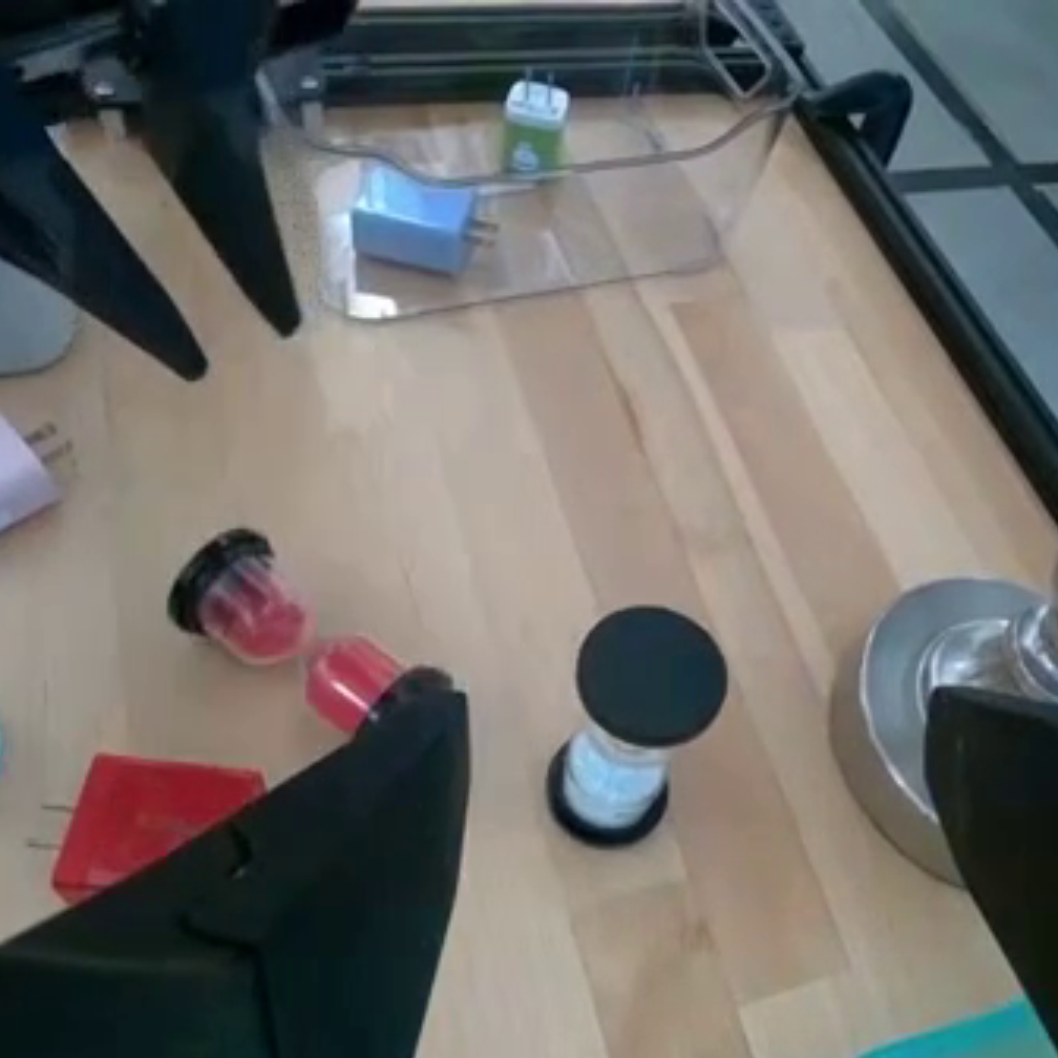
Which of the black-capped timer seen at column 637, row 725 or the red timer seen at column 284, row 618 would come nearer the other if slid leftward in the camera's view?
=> the black-capped timer
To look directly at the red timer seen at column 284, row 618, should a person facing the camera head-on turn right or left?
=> right
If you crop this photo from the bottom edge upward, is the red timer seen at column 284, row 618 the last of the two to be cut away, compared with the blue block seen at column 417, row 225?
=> no
